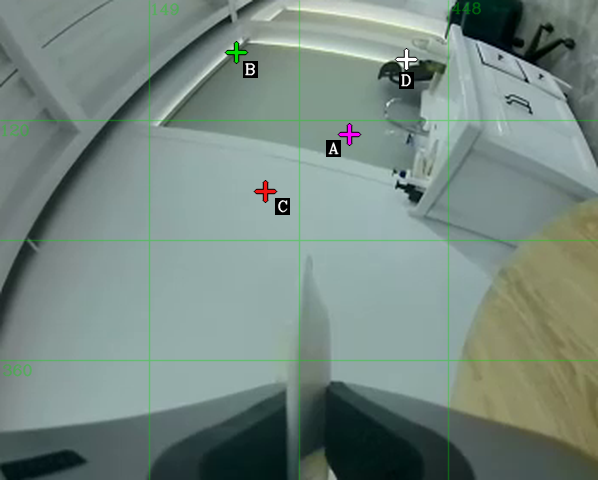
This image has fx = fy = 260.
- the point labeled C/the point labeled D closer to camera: The point labeled C
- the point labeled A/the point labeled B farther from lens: The point labeled B
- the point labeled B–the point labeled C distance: 1.96 m
